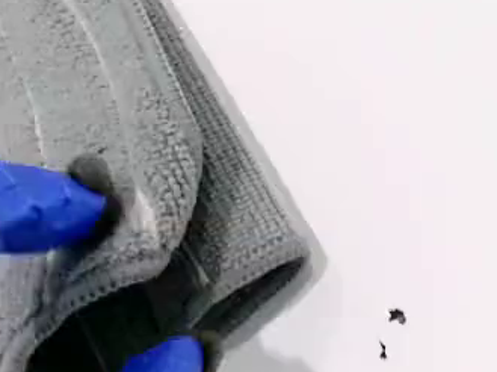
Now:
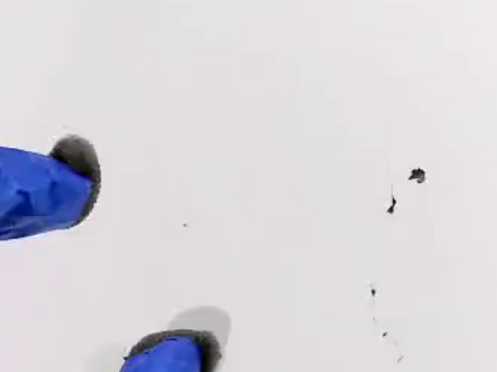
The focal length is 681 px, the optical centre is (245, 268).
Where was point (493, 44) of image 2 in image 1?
[429, 159]
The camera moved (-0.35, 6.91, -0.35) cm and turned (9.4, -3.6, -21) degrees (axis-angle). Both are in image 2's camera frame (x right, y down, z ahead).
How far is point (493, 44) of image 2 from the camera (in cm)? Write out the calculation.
Same point in image 1: (429, 159)
Lens distortion: small
Corrected for the turn = (429, 159) rotated by (-9.4, 3.6, 21) degrees = (481, 350)
Parallax in y = 350 − 44 = 306 px
Pixels from centre = 350 − 268 = 82 px
Depth = (focal length × move down − pixels from centre × move ahead) / parallax = (681 × 6.91 − 82 × (-0.35)) / 306 = (4705.71 − (-28.7)) / 306 = 4734.41 / 306 = 15.5 cm
